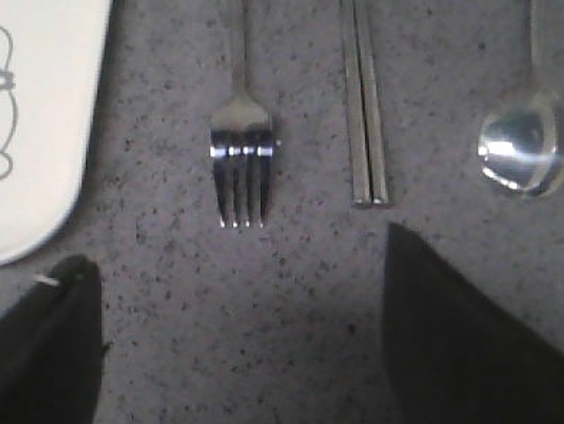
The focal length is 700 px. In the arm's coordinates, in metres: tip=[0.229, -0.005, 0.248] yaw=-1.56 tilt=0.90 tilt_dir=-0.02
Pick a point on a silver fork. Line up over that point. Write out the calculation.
Silver fork: pixel (242, 149)
Going straight down, the gripper lands at: (233, 420)
Offset right in the image ~ 0.004 m
Offset up in the image ~ 0.096 m
Image right, in the arm's axes = (cos(yaw), sin(yaw)) = (cos(-1.56), sin(-1.56)) = (0.011, -1.000)
Image up, in the arm's axes = (-sin(yaw), cos(yaw)) = (1.000, 0.011)
Move = offset right * image right + offset up * image up = 0.004 * (0.011, -1.000) + 0.096 * (1.000, 0.011) = (0.096, -0.003) m
Goal = tip + move = (0.229, -0.005) + (0.096, -0.003) = (0.325, -0.008) m
Length of the move = sqrt(0.096**2 + (-0.003)**2) = 0.096 m
Lined up before the move (within 0.02 m)? 0.096 >= 0.02, so no
